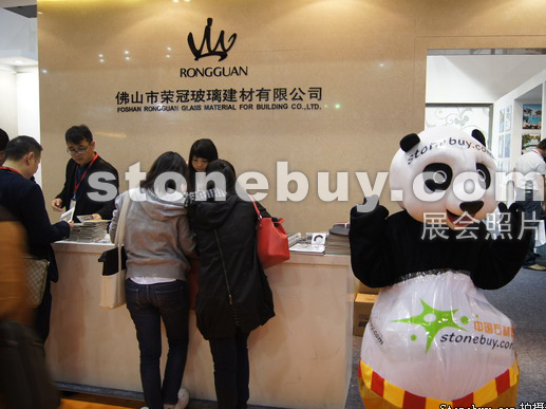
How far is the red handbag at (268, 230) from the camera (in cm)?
253.0
